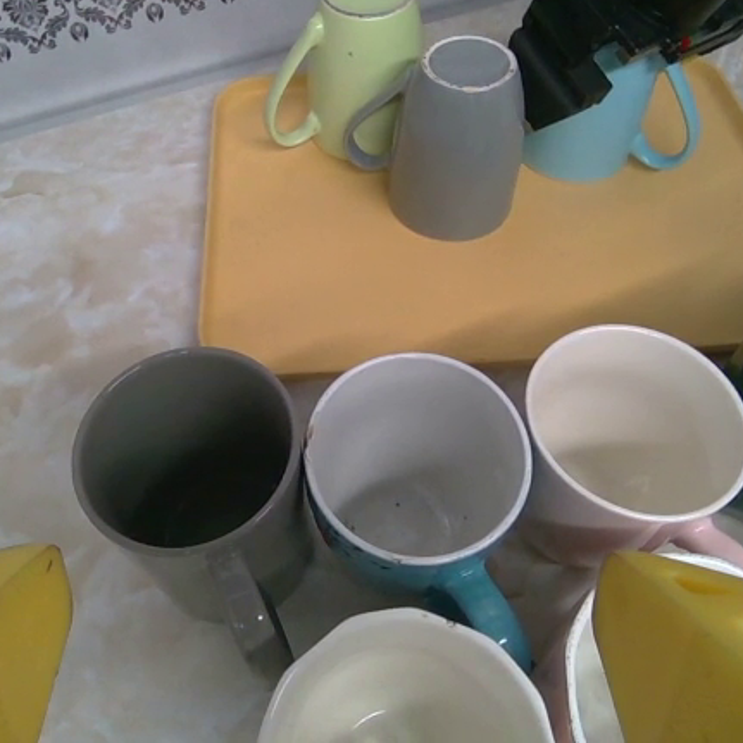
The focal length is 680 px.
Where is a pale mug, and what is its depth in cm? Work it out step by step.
Location: (362, 37)
Edges: (298, 37), (384, 85)
Apparent size = √((384 − 298)² + (85 − 37)²) = 98 px
True size ≈ 6.1 cm
Distance from the camera = focal length × true size / apparent size = 680 × 6.1 / 98 = 42.3 cm
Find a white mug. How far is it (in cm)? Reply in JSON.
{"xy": [400, 674], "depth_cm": 22.3}
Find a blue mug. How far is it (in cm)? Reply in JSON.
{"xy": [588, 147], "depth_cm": 43.6}
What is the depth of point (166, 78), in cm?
56.5
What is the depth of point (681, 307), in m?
0.396
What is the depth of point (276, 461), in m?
0.298
